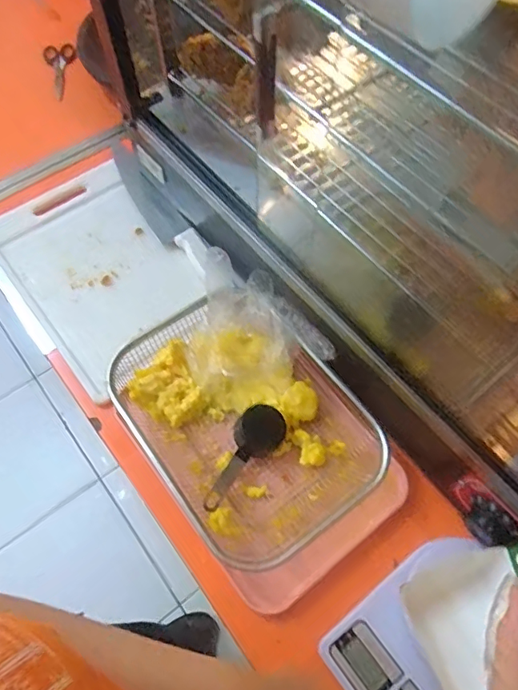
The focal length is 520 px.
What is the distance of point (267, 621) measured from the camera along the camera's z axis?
1.708ft

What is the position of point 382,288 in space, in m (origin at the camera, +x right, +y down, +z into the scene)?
(0.155, -0.072, 0.651)

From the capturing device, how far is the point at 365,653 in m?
0.488

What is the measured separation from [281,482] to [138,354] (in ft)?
0.740

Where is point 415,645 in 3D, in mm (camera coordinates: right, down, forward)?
(147, 284, 486)

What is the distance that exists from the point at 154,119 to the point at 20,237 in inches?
10.00

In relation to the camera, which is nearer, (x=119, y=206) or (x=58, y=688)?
(x=58, y=688)

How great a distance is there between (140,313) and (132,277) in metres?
0.054

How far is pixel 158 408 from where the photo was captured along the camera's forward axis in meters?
0.596

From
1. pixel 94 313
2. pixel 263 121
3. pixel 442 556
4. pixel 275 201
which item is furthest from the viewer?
pixel 94 313

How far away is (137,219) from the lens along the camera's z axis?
756 millimetres

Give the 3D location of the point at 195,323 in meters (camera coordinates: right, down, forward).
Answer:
(-0.077, -0.026, 0.631)

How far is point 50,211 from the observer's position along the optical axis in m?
0.765

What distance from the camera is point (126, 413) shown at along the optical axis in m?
0.594

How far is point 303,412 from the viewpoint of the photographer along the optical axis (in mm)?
598

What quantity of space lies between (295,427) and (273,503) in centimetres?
8.9

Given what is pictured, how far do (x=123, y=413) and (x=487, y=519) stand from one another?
0.394 meters

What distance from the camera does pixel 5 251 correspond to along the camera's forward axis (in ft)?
2.411

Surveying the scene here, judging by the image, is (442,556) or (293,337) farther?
(293,337)

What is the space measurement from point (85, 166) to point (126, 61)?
22.5 cm

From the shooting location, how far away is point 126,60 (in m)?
0.656

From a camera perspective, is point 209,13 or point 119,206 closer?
point 209,13

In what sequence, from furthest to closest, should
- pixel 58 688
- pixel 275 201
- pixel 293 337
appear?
1. pixel 275 201
2. pixel 293 337
3. pixel 58 688
